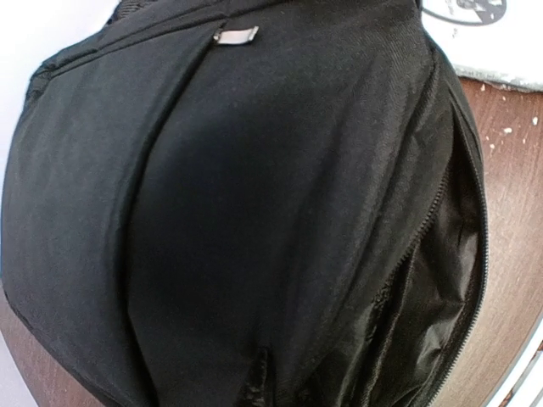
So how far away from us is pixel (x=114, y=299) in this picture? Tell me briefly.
Roughly 10.9 centimeters.
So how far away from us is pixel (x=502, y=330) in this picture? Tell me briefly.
Roughly 15.1 centimeters.
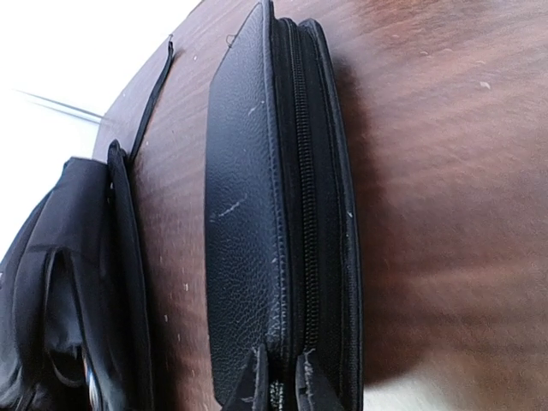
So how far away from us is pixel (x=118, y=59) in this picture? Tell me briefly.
Roughly 48.4 centimeters.
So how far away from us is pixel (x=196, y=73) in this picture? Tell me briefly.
Roughly 29.0 centimeters.
